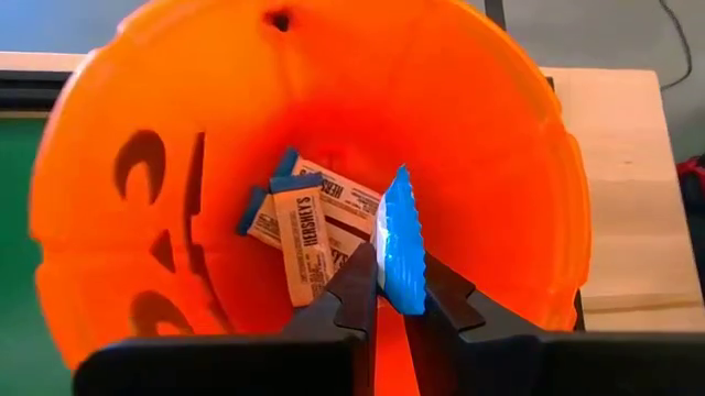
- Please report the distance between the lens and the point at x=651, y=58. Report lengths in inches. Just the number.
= 54.1
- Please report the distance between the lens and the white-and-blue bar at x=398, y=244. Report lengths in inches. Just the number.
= 3.2
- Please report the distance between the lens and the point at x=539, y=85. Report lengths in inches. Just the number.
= 5.0
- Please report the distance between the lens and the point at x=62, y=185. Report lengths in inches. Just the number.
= 4.3
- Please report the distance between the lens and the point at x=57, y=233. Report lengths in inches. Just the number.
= 4.2
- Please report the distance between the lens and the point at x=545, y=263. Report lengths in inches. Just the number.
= 5.1
